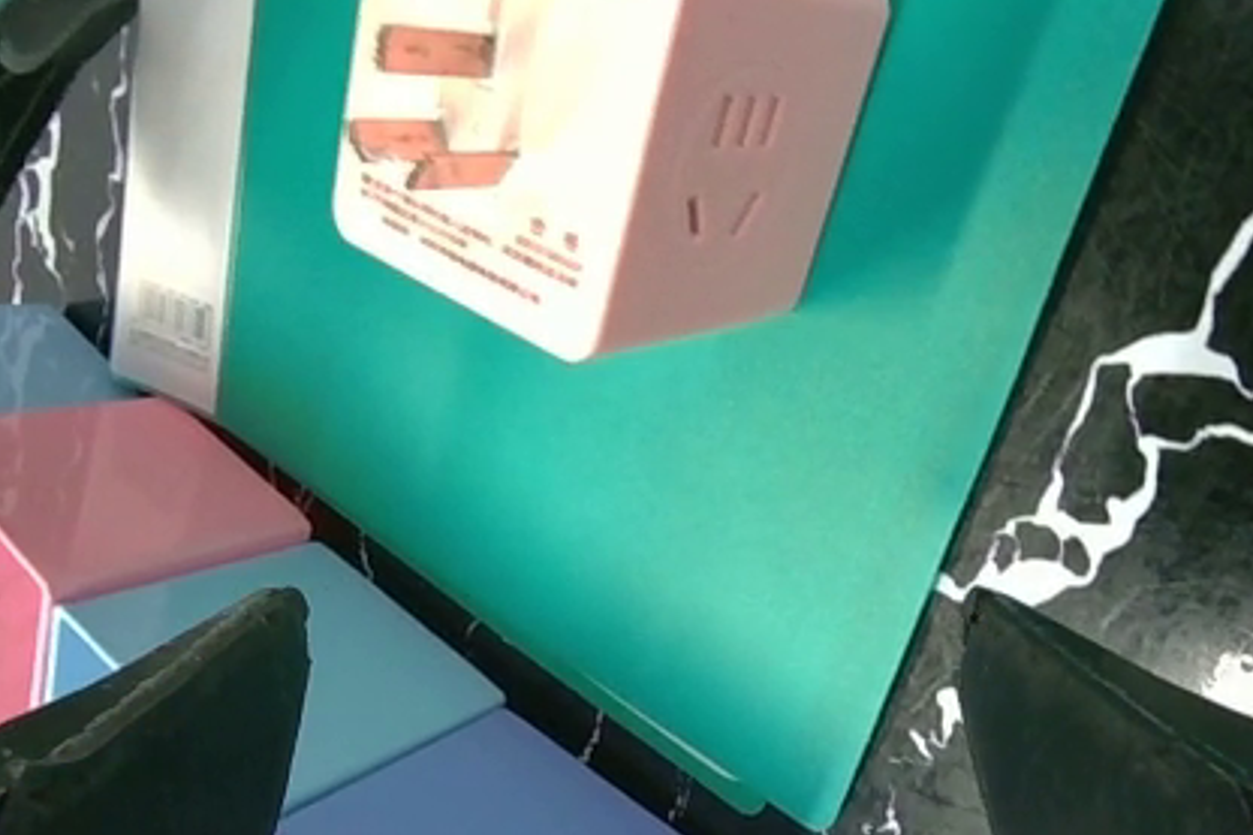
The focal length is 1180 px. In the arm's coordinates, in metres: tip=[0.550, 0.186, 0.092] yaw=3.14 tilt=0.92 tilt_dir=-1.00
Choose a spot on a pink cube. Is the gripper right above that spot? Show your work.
Pink cube: at (34, 510)
Spot straight below the gripper: (882, 521)
Offset right in the picture ≈ -0.181 m
Offset up in the picture ≈ -0.007 m
Picture right, in the arm's axes = (cos(yaw), sin(yaw)) = (cos(3.14), sin(3.14)) = (-1.000, 0.002)
Picture up, in the arm's axes = (-sin(yaw), cos(yaw)) = (-0.002, -1.000)
Move = offset right × picture right + offset up × picture up = -0.181 × (-1.000, 0.002) + (-0.007) × (-0.002, -1.000) = (0.181, 0.007) m
Goal = tip + move = (0.550, 0.186) + (0.181, 0.007) = (0.731, 0.193) m
Distance to move = √(0.181² + 0.007²) = 0.181 m
Lined up (within 0.02 m)? 0.181 ≥ 0.02, so no
